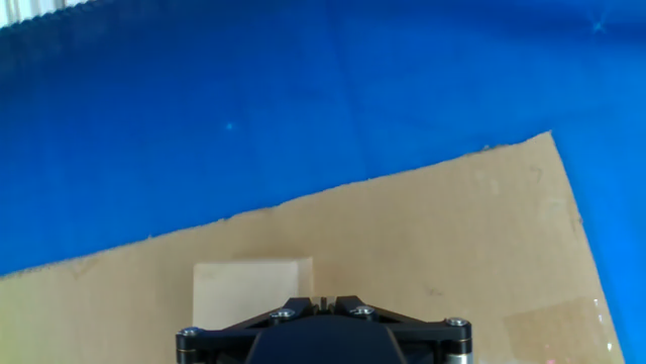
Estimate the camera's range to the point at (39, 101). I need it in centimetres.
33.6 cm.
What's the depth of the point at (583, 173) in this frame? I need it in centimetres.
29.5 cm.
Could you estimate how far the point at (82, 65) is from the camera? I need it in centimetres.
33.6 cm.
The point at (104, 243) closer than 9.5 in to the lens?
Nope.
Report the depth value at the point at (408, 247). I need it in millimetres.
299 mm.
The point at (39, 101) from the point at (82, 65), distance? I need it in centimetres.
4.1 cm.
